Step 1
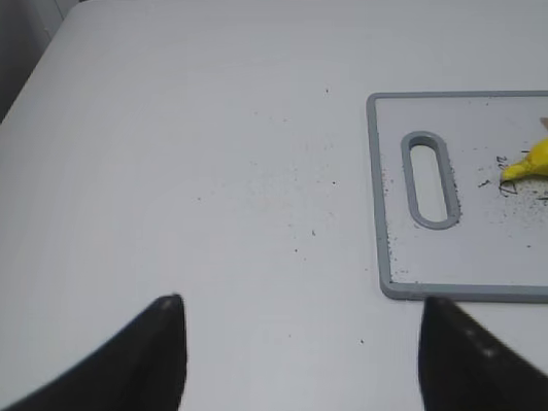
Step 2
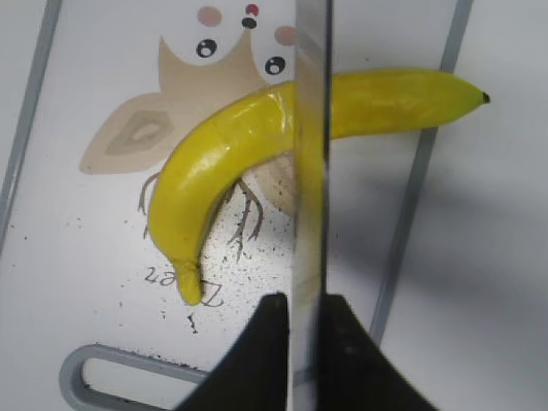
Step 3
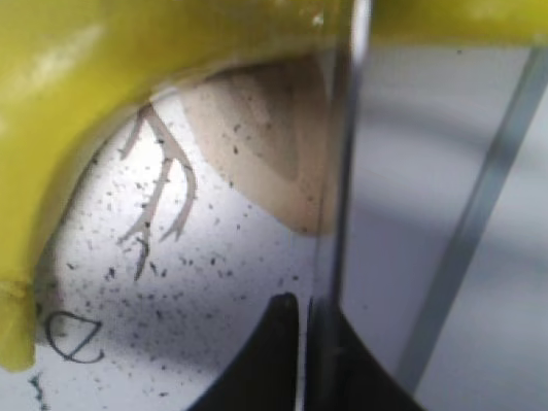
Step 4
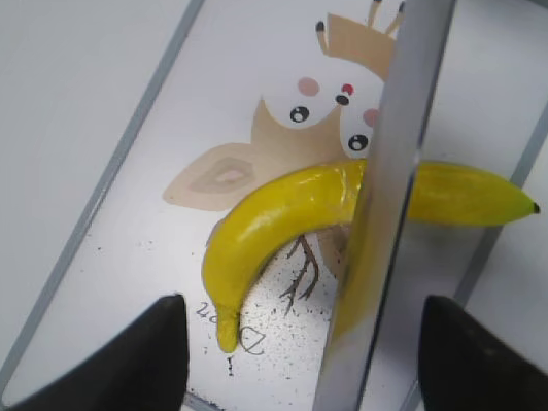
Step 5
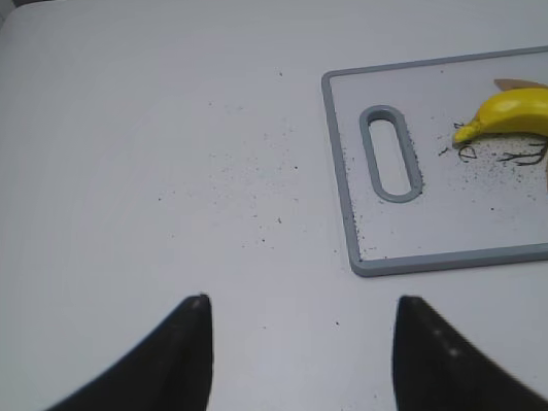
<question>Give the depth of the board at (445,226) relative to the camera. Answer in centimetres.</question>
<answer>37.6 centimetres</answer>
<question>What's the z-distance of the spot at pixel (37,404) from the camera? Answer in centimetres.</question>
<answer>33.9 centimetres</answer>
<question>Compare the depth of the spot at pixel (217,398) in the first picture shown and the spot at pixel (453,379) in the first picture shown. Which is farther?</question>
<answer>The spot at pixel (217,398) in the first picture shown</answer>
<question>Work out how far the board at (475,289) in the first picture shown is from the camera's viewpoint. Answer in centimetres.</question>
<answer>35.9 centimetres</answer>
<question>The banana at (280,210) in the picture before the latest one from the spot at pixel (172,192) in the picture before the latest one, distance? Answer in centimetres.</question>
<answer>7.6 centimetres</answer>
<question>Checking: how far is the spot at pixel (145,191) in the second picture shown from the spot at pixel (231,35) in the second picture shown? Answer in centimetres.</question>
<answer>9.6 centimetres</answer>
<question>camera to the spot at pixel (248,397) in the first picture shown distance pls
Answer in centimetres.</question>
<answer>33.3 centimetres</answer>
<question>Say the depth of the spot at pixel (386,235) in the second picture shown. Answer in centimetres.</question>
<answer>27.5 centimetres</answer>
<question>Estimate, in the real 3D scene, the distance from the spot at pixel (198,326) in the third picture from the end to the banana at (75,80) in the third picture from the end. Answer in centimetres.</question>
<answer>7.5 centimetres</answer>
